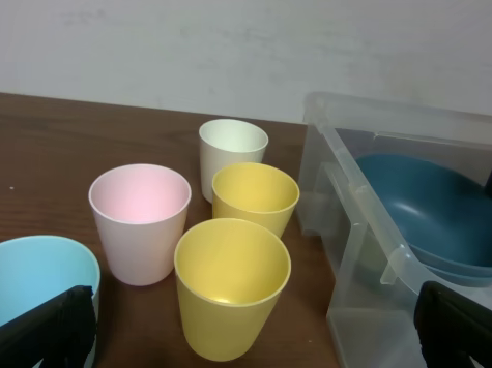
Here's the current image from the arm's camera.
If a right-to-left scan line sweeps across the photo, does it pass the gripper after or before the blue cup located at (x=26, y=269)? before
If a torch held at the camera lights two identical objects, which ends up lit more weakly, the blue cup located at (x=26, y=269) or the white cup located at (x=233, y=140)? the white cup
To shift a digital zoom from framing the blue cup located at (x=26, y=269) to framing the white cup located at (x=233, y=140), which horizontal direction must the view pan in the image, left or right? right
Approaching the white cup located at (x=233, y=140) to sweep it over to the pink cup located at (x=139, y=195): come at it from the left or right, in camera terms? right
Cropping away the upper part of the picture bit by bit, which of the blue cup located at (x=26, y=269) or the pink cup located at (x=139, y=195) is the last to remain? the blue cup
